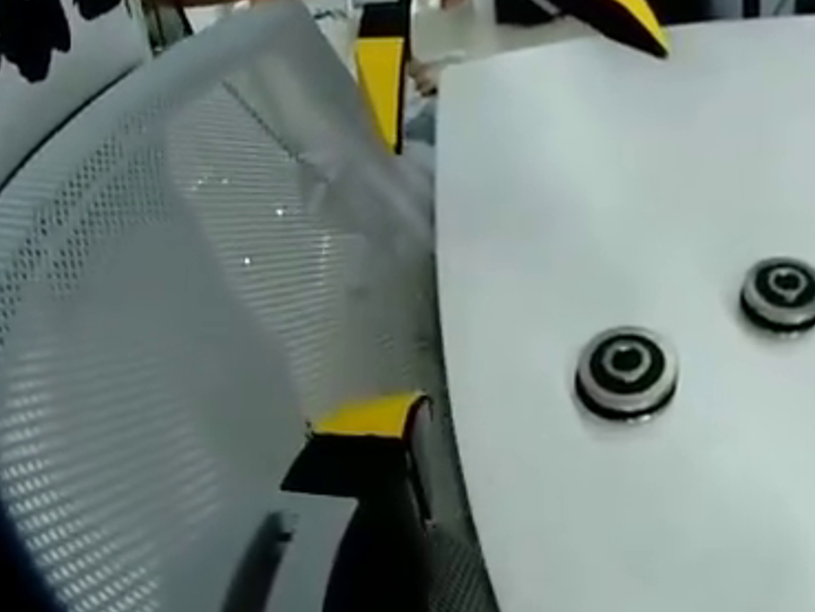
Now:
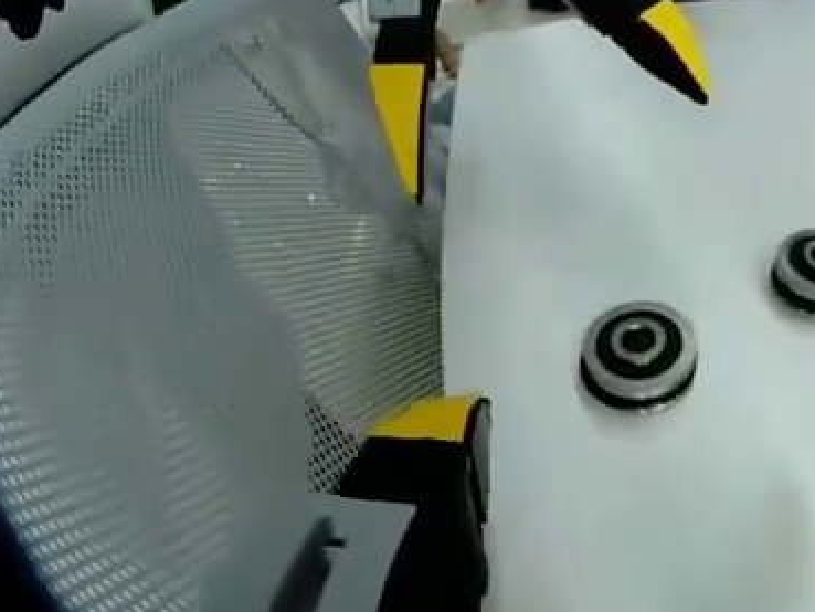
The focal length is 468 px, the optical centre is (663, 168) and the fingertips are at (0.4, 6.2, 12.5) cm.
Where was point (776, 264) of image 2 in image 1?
[744, 289]
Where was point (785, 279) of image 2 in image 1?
[752, 303]
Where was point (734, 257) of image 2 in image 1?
[705, 281]
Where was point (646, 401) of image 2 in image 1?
[634, 412]
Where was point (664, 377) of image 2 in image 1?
[650, 392]
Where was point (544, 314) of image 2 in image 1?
[536, 338]
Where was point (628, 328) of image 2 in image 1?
[617, 349]
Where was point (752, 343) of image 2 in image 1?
[724, 361]
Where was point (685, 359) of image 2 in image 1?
[668, 375]
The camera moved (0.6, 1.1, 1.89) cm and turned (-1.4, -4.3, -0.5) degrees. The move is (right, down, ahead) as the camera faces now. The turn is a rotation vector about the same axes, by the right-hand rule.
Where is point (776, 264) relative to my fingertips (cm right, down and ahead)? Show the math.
In image 1: (744, 289)
Lens distortion: small
With the camera's turn undone = (744, 289) rotated by (1.4, 4.3, 0.5) degrees = (779, 280)
Disparity in y = 280 − 264 = 16 px
Pixels from centre = 280 − 168 = 112 px
Depth = (focal length × move down − pixels from centre × move ahead) / disparity = (468 × 1.1 − 112 × 1.89) / 16 = (514.8 − 211.68) / 16 = 303.12 / 16 = 18.9 cm
Right of the camera ≈ 4.7 cm
Down from the camera ≈ 4.0 cm
From the fingertips = (right, down, depth) − fingertips = (4.7, 4.0, 18.9) − (0.4, 6.2, 12.5) = (4.3, -2.2, 6.4) cm
Would closing now pinch that exact spot? no
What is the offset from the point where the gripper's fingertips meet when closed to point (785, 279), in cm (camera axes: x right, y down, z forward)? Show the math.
In image 1: (752, 303)
Lens distortion: small
With the camera's turn undone = (752, 303) rotated by (1.4, 4.3, 0.5) degrees = (787, 294)
Disparity in y = 294 − 279 = 15 px
Pixels from centre = 294 − 168 = 126 px
Depth = (focal length × move down − pixels from centre × move ahead) / disparity = (468 × 1.1 − 126 × 1.89) / 15 = (514.8 − 238.14) / 15 = 276.66 / 15 = 18.4 cm
Right of the camera ≈ 5.0 cm
Down from the camera ≈ 4.6 cm
From the fingertips = (right, down, depth) − fingertips = (5.0, 4.6, 18.4) − (0.4, 6.2, 12.5) = (4.6, -1.6, 5.9) cm
Would closing now pinch that exact spot? no
